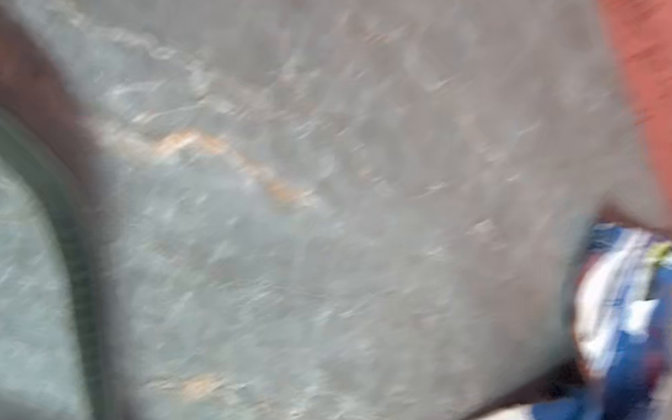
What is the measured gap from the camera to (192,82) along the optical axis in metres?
0.245

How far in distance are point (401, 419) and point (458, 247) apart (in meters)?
0.110

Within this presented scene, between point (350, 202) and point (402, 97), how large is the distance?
0.204ft

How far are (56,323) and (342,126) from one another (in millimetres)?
166

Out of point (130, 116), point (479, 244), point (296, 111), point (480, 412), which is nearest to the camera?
point (130, 116)

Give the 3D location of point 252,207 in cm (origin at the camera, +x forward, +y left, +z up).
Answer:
(27.4, 4.3, 0.1)

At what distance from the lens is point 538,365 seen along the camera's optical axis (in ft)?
1.505

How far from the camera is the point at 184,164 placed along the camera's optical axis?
0.248 metres

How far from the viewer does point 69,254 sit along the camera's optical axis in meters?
0.222

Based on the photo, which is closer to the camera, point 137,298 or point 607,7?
point 137,298

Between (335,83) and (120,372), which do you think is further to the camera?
(335,83)

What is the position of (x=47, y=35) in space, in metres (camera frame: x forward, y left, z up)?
(0.205, 0.111, 0.062)

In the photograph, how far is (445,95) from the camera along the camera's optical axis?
34.5 cm

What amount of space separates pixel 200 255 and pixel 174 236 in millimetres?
17

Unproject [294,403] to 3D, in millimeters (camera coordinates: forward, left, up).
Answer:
(313, 25, -101)

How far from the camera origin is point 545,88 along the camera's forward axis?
40.2 cm

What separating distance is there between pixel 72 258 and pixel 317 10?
15.8 cm

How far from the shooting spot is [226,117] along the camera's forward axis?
25.8cm

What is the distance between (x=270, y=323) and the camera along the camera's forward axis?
29.3 cm

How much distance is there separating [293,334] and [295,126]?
104mm

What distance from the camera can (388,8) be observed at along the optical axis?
1.006 feet

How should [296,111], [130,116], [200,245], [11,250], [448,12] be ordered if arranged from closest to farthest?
1. [11,250]
2. [130,116]
3. [200,245]
4. [296,111]
5. [448,12]

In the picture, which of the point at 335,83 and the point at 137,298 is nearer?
the point at 137,298
